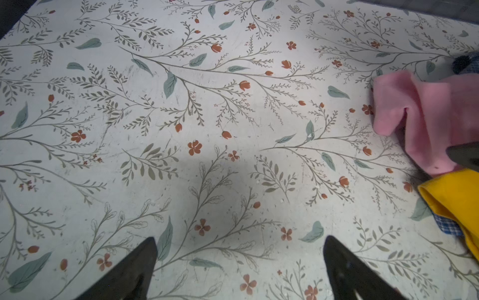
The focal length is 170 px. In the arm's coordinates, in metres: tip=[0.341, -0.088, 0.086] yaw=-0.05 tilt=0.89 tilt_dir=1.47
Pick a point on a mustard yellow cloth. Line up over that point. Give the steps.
Mustard yellow cloth: at (436, 190)
Going straight down, the gripper lands at: (232, 239)
Offset right in the image ≈ 0.212 m
Offset up in the image ≈ 0.042 m
Image right, in the arm's axes = (cos(yaw), sin(yaw)) = (cos(-0.05), sin(-0.05)) = (0.999, -0.050)
Image up, in the arm's axes = (-sin(yaw), cos(yaw)) = (0.050, 0.999)
Move = offset right × image right + offset up × image up = 0.212 × (0.999, -0.050) + 0.042 × (0.050, 0.999) = (0.214, 0.031) m
Target = tip + move = (0.341, -0.088) + (0.214, 0.031) = (0.555, -0.057) m
Length of the move = √(0.214² + 0.031²) = 0.216 m
Already lined up (within 0.02 m)? 0.216 ≥ 0.02, so no
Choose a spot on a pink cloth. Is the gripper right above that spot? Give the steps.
Pink cloth: at (438, 107)
Going straight down, the gripper lands at: (232, 239)
Offset right in the image ≈ 0.209 m
Offset up in the image ≈ 0.114 m
Image right, in the arm's axes = (cos(yaw), sin(yaw)) = (cos(-0.05), sin(-0.05)) = (0.999, -0.050)
Image up, in the arm's axes = (-sin(yaw), cos(yaw)) = (0.050, 0.999)
Move = offset right × image right + offset up × image up = 0.209 × (0.999, -0.050) + 0.114 × (0.050, 0.999) = (0.214, 0.103) m
Target = tip + move = (0.341, -0.088) + (0.214, 0.103) = (0.555, 0.015) m
Length of the move = √(0.214² + 0.103²) = 0.237 m
Lined up (within 0.02 m)? 0.237 ≥ 0.02, so no
